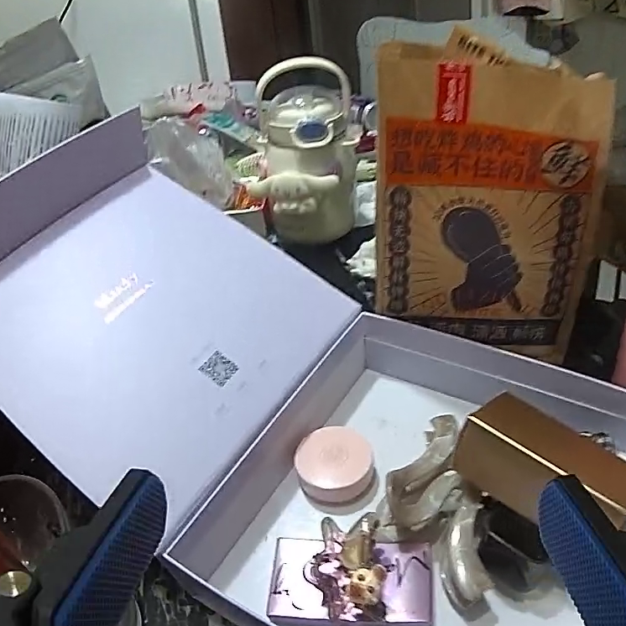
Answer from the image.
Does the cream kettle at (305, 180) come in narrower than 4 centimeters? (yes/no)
no
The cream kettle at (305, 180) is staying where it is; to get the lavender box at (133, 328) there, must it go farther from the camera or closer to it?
farther
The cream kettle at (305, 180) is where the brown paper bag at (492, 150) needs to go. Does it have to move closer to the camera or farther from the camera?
farther
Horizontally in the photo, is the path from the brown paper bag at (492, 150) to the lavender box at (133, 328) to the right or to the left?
left
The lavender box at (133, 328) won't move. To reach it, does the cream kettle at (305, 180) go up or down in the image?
down
